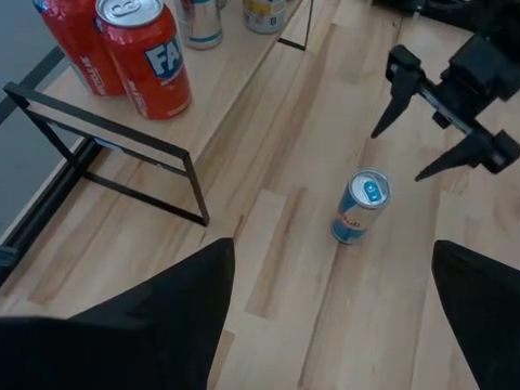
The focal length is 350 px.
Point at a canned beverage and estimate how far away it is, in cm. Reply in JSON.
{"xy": [365, 199], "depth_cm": 40.0}
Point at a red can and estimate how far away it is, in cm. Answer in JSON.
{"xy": [93, 60], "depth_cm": 34.2}
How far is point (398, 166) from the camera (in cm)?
58.9
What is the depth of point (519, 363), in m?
0.070
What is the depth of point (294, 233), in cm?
51.1
